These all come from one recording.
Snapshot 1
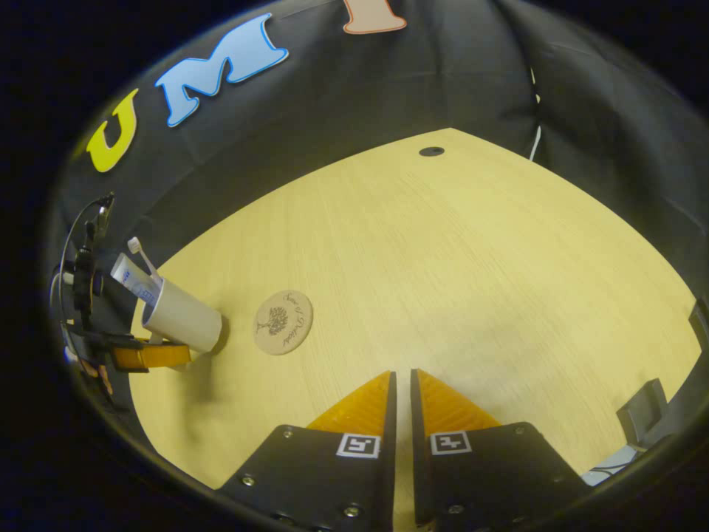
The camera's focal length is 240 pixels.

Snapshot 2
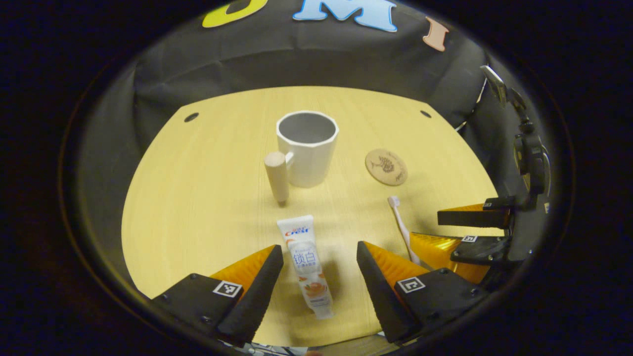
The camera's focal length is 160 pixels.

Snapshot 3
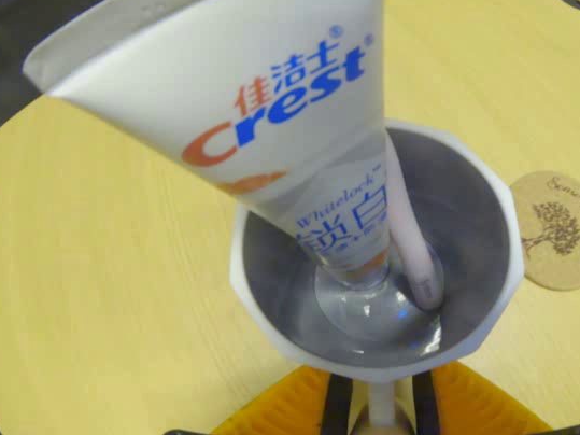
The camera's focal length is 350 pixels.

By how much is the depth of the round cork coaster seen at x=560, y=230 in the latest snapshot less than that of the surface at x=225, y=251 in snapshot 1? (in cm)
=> 27.6 cm
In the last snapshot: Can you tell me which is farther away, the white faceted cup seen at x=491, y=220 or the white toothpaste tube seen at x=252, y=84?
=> the white faceted cup
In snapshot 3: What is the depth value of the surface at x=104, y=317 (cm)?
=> 25.0 cm
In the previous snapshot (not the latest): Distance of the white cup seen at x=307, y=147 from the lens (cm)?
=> 18.8 cm
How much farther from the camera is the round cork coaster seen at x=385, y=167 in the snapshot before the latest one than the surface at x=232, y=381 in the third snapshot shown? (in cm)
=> 10.1 cm
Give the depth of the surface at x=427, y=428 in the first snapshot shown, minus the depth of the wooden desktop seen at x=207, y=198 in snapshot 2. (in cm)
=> -15.4 cm
